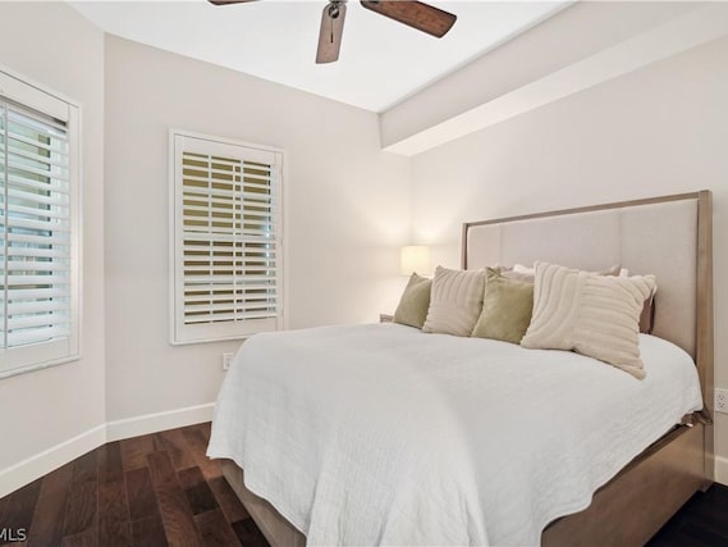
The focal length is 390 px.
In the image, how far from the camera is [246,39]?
8.22 ft

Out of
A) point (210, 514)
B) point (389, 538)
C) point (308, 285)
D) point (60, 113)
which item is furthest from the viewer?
point (308, 285)

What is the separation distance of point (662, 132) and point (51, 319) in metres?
3.54

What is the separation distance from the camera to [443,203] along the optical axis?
365 cm

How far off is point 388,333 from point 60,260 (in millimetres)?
1890

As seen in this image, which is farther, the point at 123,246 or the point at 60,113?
the point at 123,246

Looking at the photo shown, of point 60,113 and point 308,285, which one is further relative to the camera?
point 308,285

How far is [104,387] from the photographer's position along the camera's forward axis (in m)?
2.39

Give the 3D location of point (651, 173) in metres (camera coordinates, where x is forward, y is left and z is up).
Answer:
(2.30, -1.64, 0.57)

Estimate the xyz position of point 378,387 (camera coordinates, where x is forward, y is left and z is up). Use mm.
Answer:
(1186, -40, -347)

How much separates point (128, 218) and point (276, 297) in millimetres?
1182

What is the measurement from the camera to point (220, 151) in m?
2.82

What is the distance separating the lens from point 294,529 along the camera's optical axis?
130cm

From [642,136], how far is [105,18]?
3.26 metres

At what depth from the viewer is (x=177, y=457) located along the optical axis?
2.22m

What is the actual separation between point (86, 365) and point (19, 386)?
15.1 inches

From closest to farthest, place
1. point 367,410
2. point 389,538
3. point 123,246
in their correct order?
point 389,538 → point 367,410 → point 123,246

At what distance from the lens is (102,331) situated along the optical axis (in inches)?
93.4

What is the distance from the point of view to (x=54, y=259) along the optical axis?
209 centimetres

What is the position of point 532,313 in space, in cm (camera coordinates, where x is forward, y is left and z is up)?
(191, -81, -19)

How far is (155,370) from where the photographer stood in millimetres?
2596

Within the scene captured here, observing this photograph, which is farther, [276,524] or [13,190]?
[13,190]

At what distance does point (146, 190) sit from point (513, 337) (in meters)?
2.45
